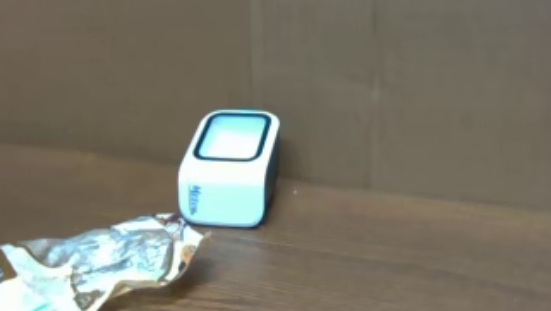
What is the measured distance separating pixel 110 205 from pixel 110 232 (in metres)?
0.139

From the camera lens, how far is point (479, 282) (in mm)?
455

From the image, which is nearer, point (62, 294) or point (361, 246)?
point (62, 294)

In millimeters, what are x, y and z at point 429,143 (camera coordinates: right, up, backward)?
(168, 12, -604)

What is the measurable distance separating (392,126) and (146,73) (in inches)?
12.64

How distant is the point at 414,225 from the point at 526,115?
0.156 meters

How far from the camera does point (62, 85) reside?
792 mm

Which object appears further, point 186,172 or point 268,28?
point 268,28

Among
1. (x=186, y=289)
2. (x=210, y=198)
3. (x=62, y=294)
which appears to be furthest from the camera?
(x=210, y=198)

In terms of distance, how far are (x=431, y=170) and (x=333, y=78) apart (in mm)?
149

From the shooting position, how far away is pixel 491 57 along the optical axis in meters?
0.551

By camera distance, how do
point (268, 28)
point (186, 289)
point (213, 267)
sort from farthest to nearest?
point (268, 28), point (213, 267), point (186, 289)

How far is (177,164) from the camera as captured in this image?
744 mm

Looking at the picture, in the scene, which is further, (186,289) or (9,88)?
(9,88)

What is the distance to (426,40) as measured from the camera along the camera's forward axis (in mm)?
571

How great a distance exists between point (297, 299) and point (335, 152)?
0.250 m

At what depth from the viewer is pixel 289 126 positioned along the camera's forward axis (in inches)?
26.23

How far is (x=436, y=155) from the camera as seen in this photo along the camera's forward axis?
604 millimetres

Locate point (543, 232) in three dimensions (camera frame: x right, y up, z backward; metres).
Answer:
(0.262, -0.076, -0.532)

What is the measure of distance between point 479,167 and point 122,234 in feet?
1.216

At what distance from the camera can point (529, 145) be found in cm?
56.2

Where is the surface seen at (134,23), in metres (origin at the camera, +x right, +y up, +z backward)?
(-0.174, 0.162, -0.709)

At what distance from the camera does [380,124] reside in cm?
62.0
